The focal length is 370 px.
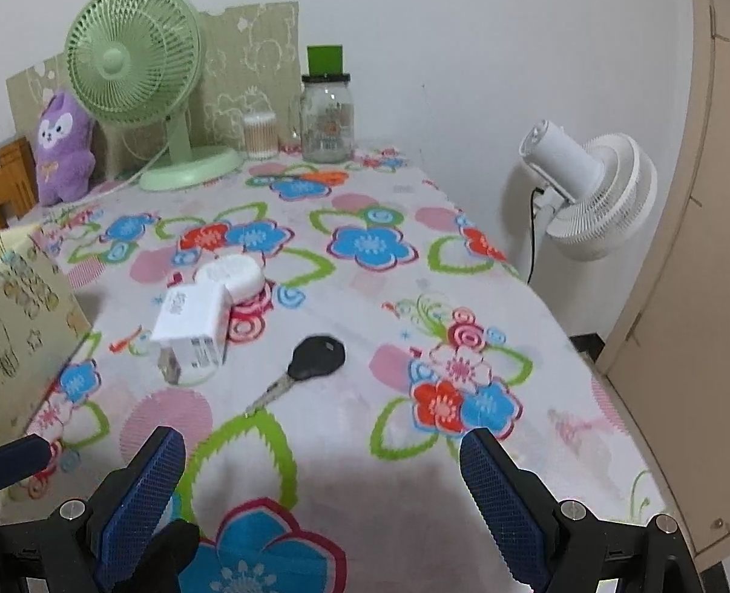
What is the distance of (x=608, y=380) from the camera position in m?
1.158

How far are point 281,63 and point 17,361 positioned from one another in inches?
24.18

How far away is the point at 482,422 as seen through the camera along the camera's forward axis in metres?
0.193

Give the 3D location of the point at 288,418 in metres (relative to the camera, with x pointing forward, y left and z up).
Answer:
(0.191, 0.041, -0.066)

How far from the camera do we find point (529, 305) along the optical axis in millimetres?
282

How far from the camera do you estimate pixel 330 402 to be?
0.659ft

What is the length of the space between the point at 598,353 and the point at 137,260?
1449 mm

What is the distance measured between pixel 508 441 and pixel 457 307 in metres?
0.116

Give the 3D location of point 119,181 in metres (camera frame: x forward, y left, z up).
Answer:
(0.542, 0.431, 0.219)

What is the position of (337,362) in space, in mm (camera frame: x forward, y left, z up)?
(221, 16, -39)

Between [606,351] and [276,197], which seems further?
[606,351]

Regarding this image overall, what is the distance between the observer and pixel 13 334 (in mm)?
151

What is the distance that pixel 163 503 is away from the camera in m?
0.082

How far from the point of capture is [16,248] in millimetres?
155

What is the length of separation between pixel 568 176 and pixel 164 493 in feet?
2.394

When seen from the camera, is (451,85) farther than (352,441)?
Yes

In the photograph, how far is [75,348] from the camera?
0.706 feet

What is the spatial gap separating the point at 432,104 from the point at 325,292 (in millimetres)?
554

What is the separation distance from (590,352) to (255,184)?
4.351ft

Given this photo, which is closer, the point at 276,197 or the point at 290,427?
the point at 290,427

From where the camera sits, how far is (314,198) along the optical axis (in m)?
0.429

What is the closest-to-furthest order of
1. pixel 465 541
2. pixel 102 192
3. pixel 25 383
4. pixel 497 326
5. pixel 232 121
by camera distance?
pixel 465 541 → pixel 25 383 → pixel 497 326 → pixel 102 192 → pixel 232 121

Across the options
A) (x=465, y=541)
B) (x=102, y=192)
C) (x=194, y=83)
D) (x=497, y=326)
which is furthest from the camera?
(x=102, y=192)
